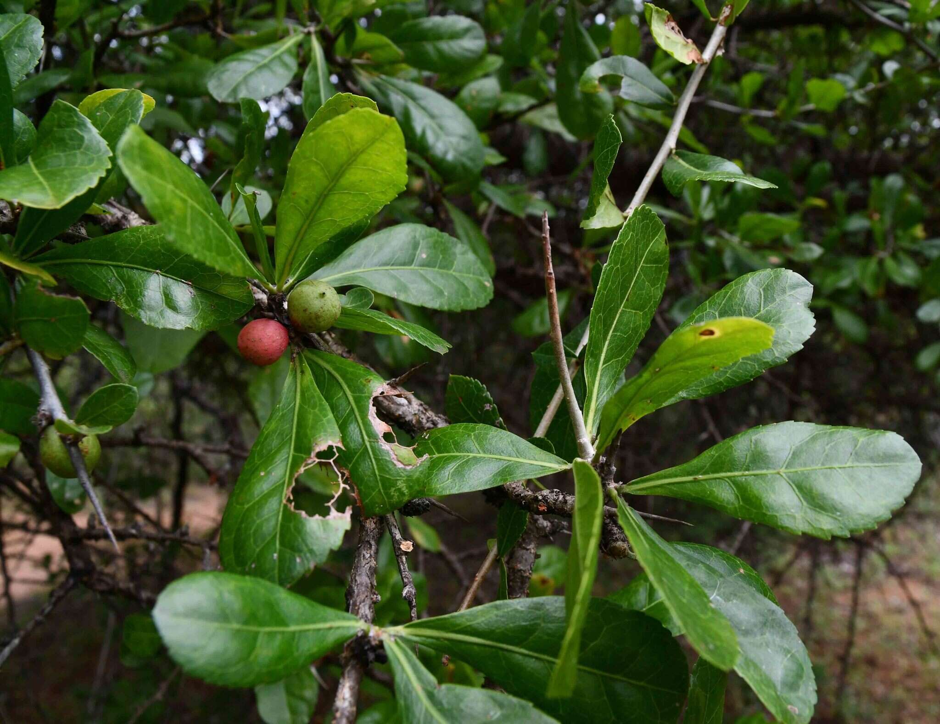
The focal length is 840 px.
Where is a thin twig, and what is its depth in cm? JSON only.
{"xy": [560, 345], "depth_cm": 16.4}
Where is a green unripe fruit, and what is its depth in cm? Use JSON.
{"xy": [61, 453], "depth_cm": 18.5}
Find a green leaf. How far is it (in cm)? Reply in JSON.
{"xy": [798, 478], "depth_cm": 16.4}
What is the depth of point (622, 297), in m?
0.180
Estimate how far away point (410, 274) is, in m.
0.203
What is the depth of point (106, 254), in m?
0.178
